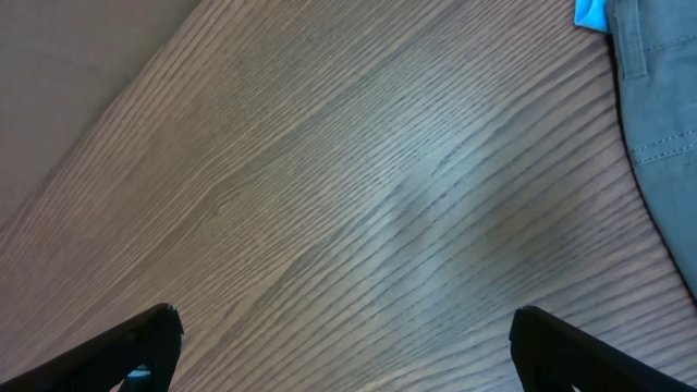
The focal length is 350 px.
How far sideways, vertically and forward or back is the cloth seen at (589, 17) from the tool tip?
It needs 15.7 centimetres right, 8.1 centimetres up and 18.3 centimetres forward.
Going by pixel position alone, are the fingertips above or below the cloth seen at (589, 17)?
The fingertips appear below the cloth seen at (589, 17) in the picture.
